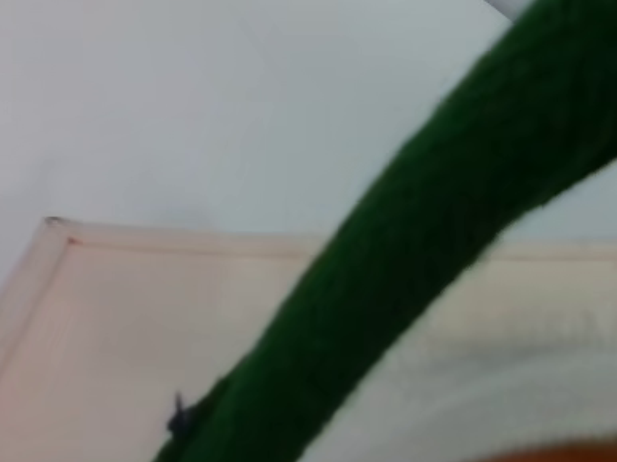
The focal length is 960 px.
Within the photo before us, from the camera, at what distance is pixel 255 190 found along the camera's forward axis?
424 mm

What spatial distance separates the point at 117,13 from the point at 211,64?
0.064 m

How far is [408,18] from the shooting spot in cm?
55.5

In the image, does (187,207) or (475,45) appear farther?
(475,45)

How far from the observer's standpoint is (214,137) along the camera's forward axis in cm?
45.0

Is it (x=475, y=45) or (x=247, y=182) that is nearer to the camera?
(x=247, y=182)

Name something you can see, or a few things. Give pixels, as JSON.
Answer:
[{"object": "handle", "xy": [517, 185]}]

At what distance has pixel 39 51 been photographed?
0.488 metres

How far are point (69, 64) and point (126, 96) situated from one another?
0.121 ft

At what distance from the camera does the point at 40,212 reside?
0.402 m

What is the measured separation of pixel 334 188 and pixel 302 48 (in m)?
0.120

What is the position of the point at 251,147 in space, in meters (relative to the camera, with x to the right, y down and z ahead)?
(-0.026, -0.038, 0.448)

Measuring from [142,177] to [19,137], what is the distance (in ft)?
0.191

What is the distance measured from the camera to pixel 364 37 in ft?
1.758

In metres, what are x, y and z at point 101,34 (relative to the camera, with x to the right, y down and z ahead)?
(-0.103, -0.098, 0.506)

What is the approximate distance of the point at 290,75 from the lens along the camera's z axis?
499 mm

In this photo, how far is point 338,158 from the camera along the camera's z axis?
17.62 inches
